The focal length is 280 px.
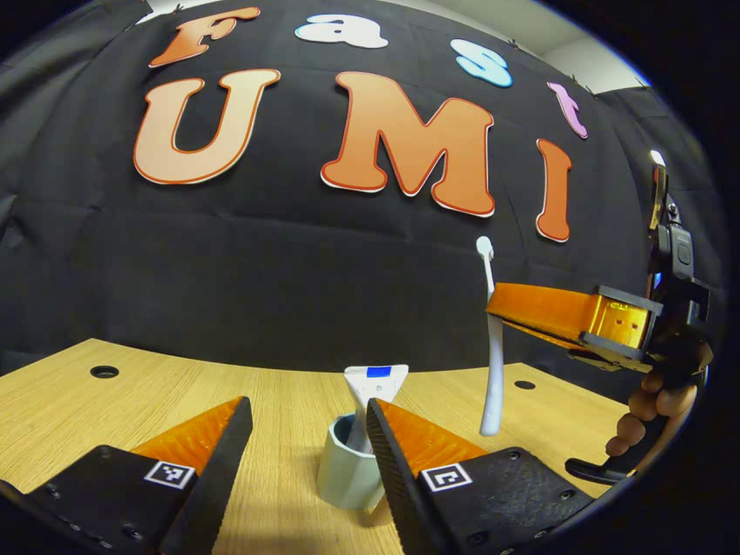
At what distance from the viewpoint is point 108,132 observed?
1.301 ft

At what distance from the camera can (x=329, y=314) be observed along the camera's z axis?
58.6 centimetres

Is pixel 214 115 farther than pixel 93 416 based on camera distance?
Yes

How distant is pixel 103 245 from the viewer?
428 mm

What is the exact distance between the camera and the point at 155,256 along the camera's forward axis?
18.72 inches

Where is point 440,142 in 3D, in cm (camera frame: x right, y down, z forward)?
(19.4, -37.2, 60.0)

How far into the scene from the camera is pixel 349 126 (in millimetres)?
548

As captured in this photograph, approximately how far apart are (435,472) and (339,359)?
1.821 ft

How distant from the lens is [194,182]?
0.483 m

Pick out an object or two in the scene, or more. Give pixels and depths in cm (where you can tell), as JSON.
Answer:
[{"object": "white toothpaste tube", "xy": [375, 391], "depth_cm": 21.9}, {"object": "pale blue-grey ceramic cup", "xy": [349, 476], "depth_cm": 20.2}, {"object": "white toothbrush", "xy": [495, 333]}, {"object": "light wooden desktop", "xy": [64, 407]}]

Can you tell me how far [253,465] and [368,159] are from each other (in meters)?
0.663

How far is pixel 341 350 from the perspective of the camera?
0.599 meters

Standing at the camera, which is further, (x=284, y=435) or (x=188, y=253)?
(x=188, y=253)

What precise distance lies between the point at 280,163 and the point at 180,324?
46.6 centimetres

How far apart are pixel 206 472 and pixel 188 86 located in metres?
0.870

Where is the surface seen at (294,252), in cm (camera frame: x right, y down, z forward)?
(-15.6, -6.0, 55.7)

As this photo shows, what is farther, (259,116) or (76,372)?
(259,116)

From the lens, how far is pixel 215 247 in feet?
1.681
